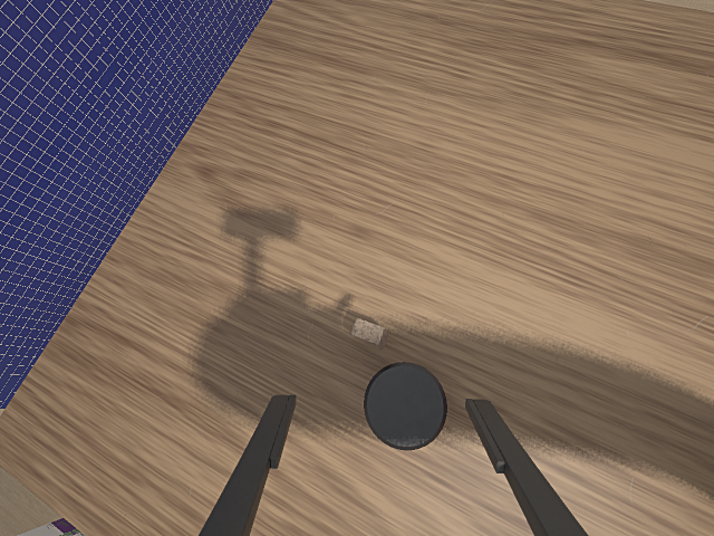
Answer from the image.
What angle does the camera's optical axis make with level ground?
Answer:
About 71 degrees.
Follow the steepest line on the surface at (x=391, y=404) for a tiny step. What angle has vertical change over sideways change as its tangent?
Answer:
About 0 degrees.
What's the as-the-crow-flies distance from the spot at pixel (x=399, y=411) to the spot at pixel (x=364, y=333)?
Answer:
About 3.4 inches.
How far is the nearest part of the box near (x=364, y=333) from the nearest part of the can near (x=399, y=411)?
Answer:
About 0.8 inches.
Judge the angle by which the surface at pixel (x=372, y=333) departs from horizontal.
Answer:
About 0 degrees.
